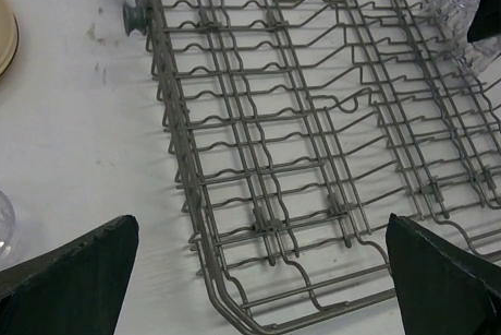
### Say the black knob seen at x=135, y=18 is blown leftward. Does it drift toward the edge or the middle of the image?
[A] the middle
[B] the edge
B

### Suppose the right side of the image were blacked out. Would the black knob be hidden?
[A] no
[B] yes
A

